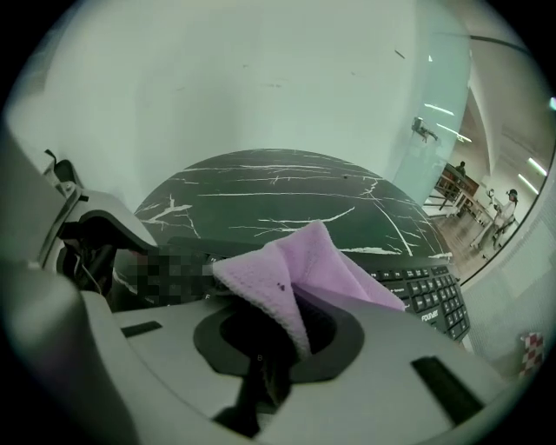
please estimate depth for the cloth near x=304, y=269
[A] 11.4 cm [B] 2.3 cm [C] 3.9 cm [D] 6.6 cm
A
Which of the spot at pixel x=254, y=295 and the spot at pixel x=343, y=202 is at the front, depth-wise?
[A] the spot at pixel x=343, y=202 [B] the spot at pixel x=254, y=295
B
Can you tell if the spot at pixel x=210, y=138 is closer to the camera than the spot at pixel x=313, y=303?
[A] Yes [B] No
B
Estimate the distance from the camera to the spot at pixel x=314, y=174.
[A] 37.2 cm [B] 21.7 cm
A
Can you tell how far the spot at pixel x=244, y=231 is from the camera?
[A] 36.7 cm [B] 18.8 cm [C] 9.6 cm [D] 71.8 cm
B
How far does the spot at pixel x=274, y=163 lie from the point of view of this shot?
[A] 41.1 cm [B] 81.2 cm [C] 160.6 cm
A
I want to know how far the cloth near x=304, y=269 is from the spot at pixel x=313, y=303.
[A] 6.6 cm [B] 4.2 cm
B
